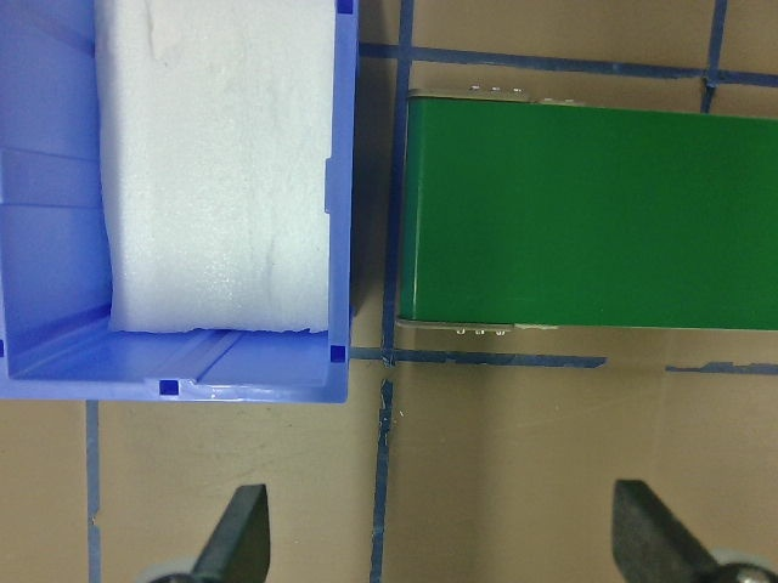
1. What's the distance between the gripper's fingertips and the blue bin at pixel (61, 352)?
0.304 meters
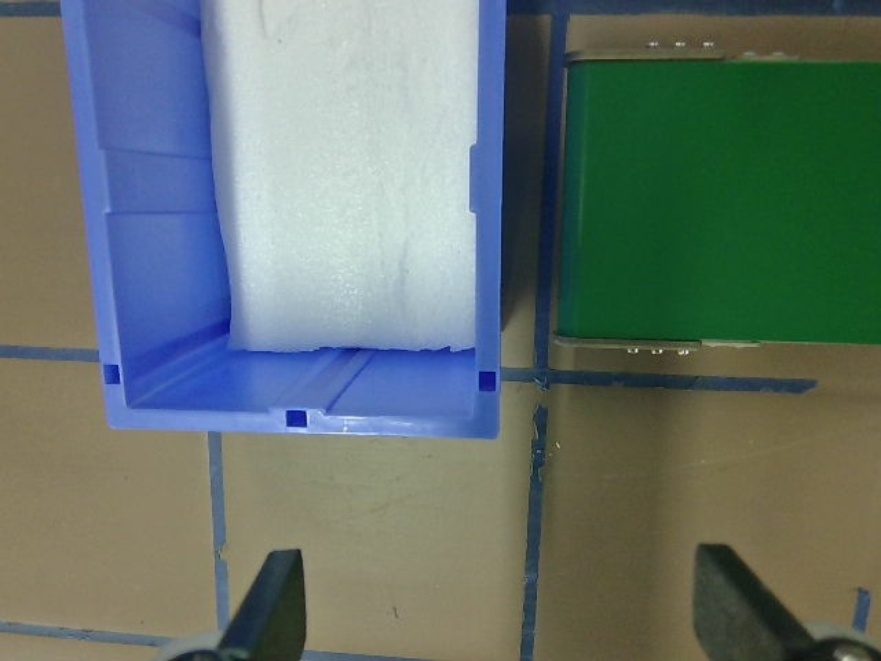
2. What's the distance between the gripper's fingertips and the blue bin at pixel (172, 375)?
0.270 meters
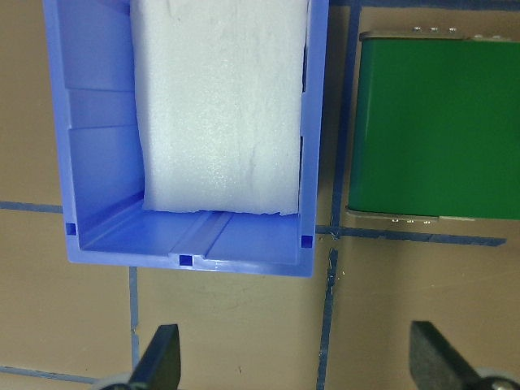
3. What's the distance between the gripper's fingertips and the blue bin at pixel (109, 227)?
0.246 meters
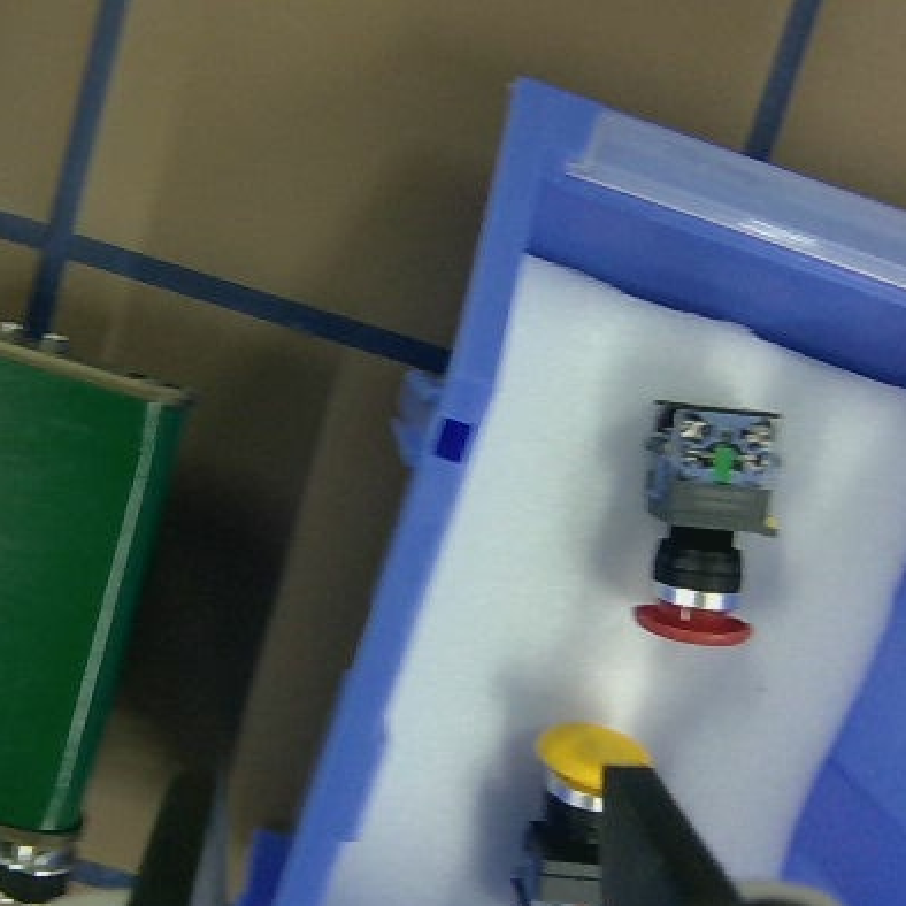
4. What's the distance between the gripper's fingertips and the yellow button at pixel (573, 750)?
0.224 meters
